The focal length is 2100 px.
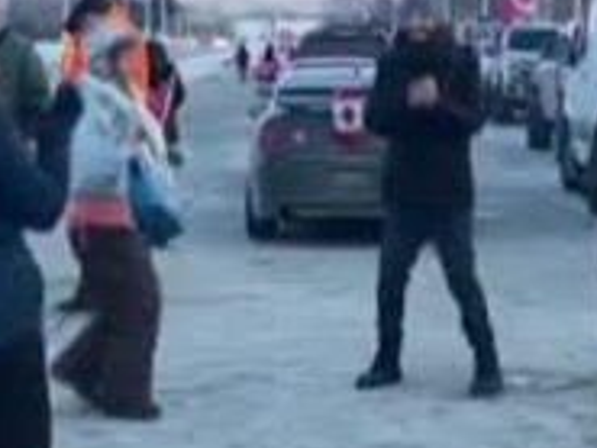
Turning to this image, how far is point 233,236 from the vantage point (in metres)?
18.0

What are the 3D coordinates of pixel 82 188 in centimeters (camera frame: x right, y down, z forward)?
(-96, -16, 940)

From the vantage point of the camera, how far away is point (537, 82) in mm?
30881

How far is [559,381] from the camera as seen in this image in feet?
33.2

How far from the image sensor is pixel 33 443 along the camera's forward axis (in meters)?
5.65

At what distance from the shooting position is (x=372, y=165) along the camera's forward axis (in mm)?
16910

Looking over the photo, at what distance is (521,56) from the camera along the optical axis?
38145 mm

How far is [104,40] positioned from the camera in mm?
9234

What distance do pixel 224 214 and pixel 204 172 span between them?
6251 mm

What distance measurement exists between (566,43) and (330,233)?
1011cm

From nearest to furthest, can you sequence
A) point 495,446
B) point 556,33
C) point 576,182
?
point 495,446, point 576,182, point 556,33

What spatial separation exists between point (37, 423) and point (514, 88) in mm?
32732

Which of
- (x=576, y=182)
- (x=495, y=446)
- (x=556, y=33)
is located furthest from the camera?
(x=556, y=33)

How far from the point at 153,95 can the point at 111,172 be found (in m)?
2.16

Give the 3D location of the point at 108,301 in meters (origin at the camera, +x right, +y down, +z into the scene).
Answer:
(-0.84, 0.34, 9.28)

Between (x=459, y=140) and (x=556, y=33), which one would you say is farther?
(x=556, y=33)

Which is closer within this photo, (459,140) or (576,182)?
(459,140)

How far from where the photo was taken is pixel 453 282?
9.88 m

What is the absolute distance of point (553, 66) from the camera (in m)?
28.6

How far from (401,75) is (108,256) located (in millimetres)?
1644

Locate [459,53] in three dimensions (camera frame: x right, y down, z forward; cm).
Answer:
(78, -82, 1010)

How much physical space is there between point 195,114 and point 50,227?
128 feet
